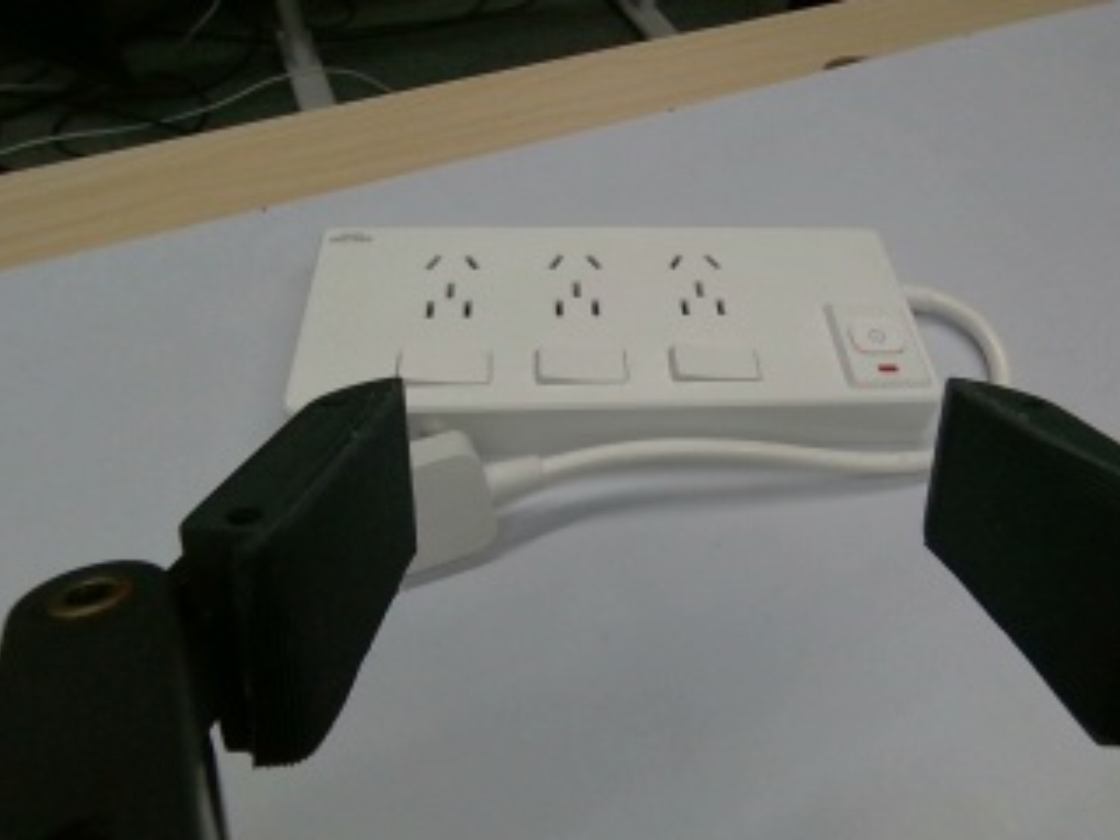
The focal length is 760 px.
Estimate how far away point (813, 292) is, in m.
0.275
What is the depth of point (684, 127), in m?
0.374
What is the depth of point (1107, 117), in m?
0.403
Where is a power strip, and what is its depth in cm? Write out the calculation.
Location: (568, 337)
Opposite edges: (299, 341), (918, 341)
Span in the image = 918 − 299 = 619 px
Physical span ≈ 20.7 cm
Depth = focal length × physical span ÷ span in the image = 760 × 20.7 ÷ 619 = 25.4 cm
